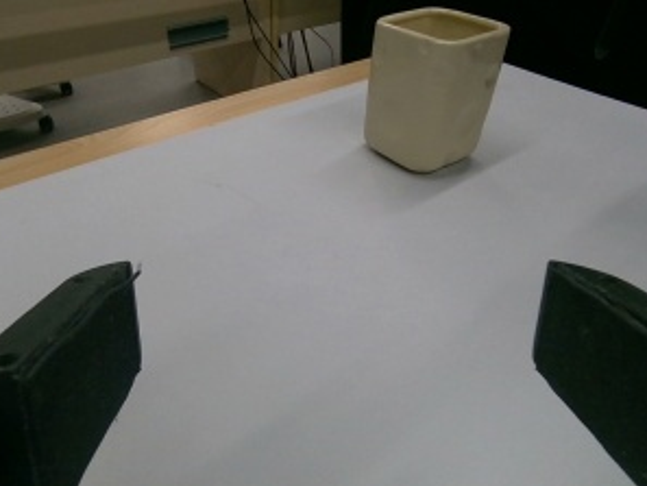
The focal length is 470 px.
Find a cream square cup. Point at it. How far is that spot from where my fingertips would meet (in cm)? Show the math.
Where the fingertips would meet: pixel (328, 288), depth ≈ 11.4 cm
Cream square cup: pixel (438, 44), depth ≈ 32.2 cm
Forward = object depth - fingertip depth = 32.2 - 11.4 = 20.8 cm
Right of the fingertips ≈ 9.3 cm
Down from the fingertips ≈ -15.3 cm
Straight-line distance = √(forward² + right² + down²) = √(20.8² + 9.3² + (-15.3)²) = 27.4 cm
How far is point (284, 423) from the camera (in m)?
0.224
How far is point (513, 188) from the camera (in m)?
0.379
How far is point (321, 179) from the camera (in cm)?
38.7
